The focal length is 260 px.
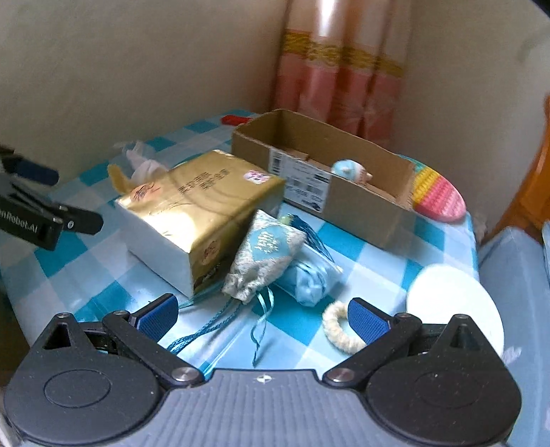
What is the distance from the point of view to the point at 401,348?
0.07 metres

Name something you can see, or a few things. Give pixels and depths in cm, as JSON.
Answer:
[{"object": "white-lidded jar", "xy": [454, 305], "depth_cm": 15.0}, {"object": "patterned drawstring pouch", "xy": [266, 256], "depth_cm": 19.5}, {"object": "blue satin pouch", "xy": [309, 277], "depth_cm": 20.3}, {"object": "cardboard box", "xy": [330, 192], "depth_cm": 28.0}, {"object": "cream scrunchie", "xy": [339, 327], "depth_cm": 19.0}, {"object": "small blue-and-white plush toy", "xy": [351, 171], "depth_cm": 32.3}]

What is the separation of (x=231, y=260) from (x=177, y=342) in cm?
8.5

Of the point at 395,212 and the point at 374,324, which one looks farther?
the point at 395,212

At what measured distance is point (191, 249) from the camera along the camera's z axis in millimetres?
167

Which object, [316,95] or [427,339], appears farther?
[316,95]

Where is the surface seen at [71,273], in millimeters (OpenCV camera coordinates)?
(-191, 45, 190)

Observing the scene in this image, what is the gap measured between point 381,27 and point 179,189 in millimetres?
610

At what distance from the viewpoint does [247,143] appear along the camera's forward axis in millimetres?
297

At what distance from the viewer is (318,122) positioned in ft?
1.22

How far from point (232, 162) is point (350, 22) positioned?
1.659 ft

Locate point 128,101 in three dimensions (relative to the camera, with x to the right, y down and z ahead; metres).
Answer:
(-0.223, -0.191, 0.330)

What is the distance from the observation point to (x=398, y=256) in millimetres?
284

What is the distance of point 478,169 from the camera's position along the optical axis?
0.85 m

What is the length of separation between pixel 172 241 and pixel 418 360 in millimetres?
159

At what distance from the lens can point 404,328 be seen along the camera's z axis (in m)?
0.08

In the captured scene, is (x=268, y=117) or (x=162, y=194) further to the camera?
(x=268, y=117)

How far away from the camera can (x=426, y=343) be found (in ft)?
0.25
